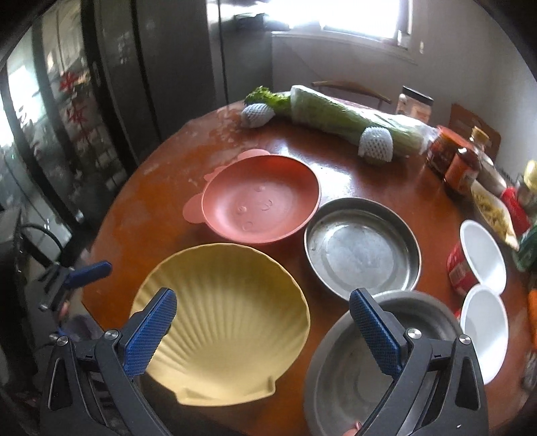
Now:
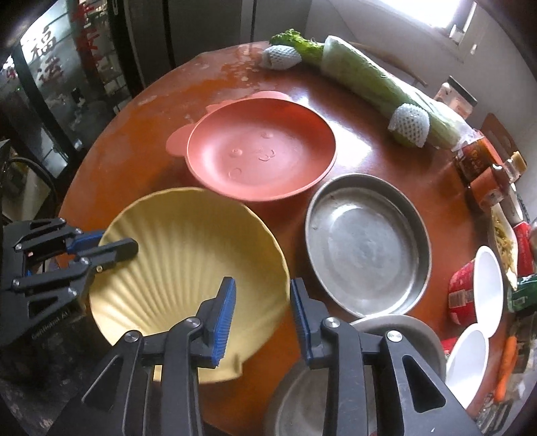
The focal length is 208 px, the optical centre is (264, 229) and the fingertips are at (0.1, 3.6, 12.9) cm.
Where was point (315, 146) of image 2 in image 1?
[302, 187]
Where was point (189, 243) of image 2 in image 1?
[220, 288]
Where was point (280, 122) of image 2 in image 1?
[269, 175]
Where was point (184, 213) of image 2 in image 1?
[213, 263]
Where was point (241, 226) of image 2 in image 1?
[262, 269]
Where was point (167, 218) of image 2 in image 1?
[198, 268]
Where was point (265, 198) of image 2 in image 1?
[276, 239]
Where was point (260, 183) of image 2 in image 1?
[269, 228]
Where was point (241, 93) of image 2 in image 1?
[231, 154]
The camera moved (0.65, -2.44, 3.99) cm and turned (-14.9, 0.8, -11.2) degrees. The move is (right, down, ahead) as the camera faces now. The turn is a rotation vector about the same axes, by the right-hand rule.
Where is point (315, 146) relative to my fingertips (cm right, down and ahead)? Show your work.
In image 1: (302, 187)
Lens distortion: too large to triangulate
Depth ≈ 19.9 cm
Right of the camera ≈ 5.3 cm
Down from the camera ≈ -8.6 cm
Offset = (right, down, depth) - fingertips = (5.3, -8.6, 19.9) - (0.1, 3.6, 12.9) = (5.2, -12.2, 7.0) cm
Would closing now pinch that exact spot? no
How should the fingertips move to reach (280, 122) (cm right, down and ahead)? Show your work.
In image 1: (269, 175)
Lens distortion: too large to triangulate
Depth ≈ 21.3 cm
Right of the camera ≈ 1.8 cm
Down from the camera ≈ -12.1 cm
Offset = (right, down, depth) - fingertips = (1.8, -12.1, 21.3) - (0.1, 3.6, 12.9) = (1.7, -15.7, 8.4) cm
Would closing now pinch that exact spot? no
